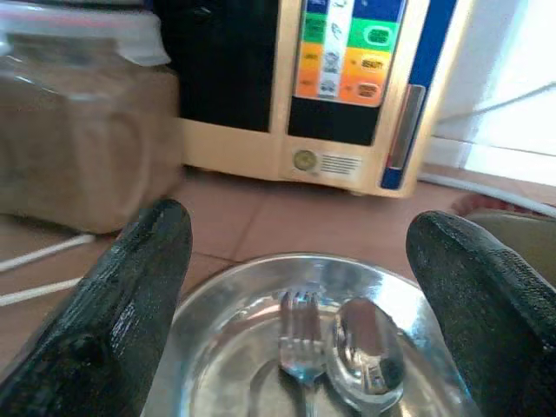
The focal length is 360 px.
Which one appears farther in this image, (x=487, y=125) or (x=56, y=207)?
(x=487, y=125)

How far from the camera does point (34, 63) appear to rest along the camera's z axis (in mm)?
194

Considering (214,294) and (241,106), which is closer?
(214,294)

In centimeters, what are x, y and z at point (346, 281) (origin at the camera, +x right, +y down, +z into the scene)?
(3.9, 4.6, 21.5)

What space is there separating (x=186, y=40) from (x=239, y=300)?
0.205 metres

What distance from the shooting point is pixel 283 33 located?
26.1 cm

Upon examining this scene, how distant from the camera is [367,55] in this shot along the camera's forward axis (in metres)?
0.261

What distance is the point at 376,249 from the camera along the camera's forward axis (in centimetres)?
28.8

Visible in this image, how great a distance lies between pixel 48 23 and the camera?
0.624 feet

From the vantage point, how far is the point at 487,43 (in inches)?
15.47

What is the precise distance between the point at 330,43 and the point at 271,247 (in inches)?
6.30

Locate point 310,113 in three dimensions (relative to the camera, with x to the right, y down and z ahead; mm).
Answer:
(23, -76, 288)

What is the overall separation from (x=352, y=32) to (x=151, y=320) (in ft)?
0.817

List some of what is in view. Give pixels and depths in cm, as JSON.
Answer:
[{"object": "fork", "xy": [301, 340], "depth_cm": 19.0}, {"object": "spoon", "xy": [368, 353], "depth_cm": 18.1}]

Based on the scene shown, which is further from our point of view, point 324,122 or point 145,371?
point 324,122

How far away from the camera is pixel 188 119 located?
1.008 ft

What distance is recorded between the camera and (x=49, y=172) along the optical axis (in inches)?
8.73
